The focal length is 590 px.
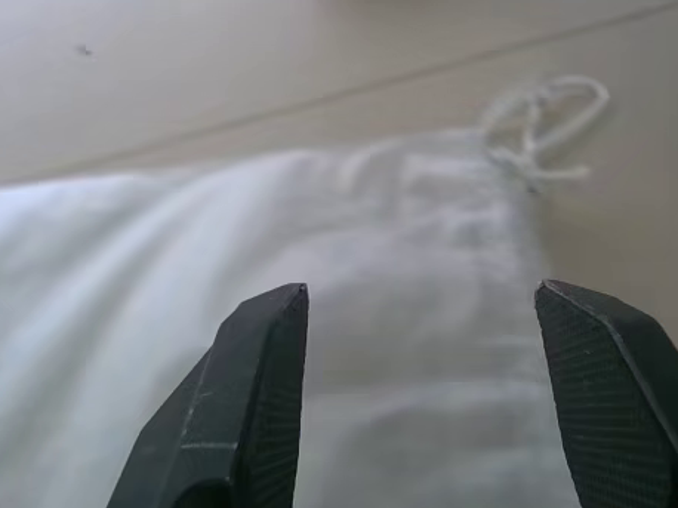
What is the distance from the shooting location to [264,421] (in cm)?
6.7

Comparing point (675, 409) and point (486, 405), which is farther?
point (486, 405)

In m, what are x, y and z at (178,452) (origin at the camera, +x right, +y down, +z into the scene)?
(-0.017, 0.021, 0.062)

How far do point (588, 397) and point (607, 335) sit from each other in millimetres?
11

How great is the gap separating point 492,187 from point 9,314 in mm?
175

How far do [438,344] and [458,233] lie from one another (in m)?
0.046

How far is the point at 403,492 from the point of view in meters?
0.129

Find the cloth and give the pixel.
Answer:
(194, 354)

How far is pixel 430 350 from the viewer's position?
0.510 feet

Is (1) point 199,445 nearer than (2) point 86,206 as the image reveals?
Yes

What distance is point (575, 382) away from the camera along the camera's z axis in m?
0.084

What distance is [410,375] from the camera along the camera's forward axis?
5.92 inches

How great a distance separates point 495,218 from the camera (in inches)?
7.53

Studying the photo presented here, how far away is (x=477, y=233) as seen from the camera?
18.7cm

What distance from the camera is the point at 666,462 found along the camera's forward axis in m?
0.059

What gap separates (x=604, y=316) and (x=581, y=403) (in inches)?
0.56

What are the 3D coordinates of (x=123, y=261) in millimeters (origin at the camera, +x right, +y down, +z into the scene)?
(-77, 3, 213)
